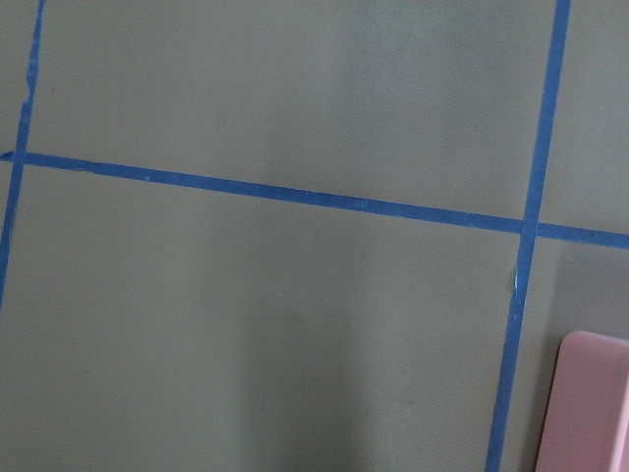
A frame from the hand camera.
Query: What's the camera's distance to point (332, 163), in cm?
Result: About 34.3 cm from the camera.
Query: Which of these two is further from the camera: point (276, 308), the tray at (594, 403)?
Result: Point (276, 308) is further away.
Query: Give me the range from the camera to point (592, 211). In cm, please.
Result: The depth is 32.2 cm.
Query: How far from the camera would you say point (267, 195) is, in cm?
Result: It's roughly 34.9 cm from the lens.
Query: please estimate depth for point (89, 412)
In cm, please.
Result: 36.3 cm, roughly.
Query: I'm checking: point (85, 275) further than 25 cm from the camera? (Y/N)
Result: Y
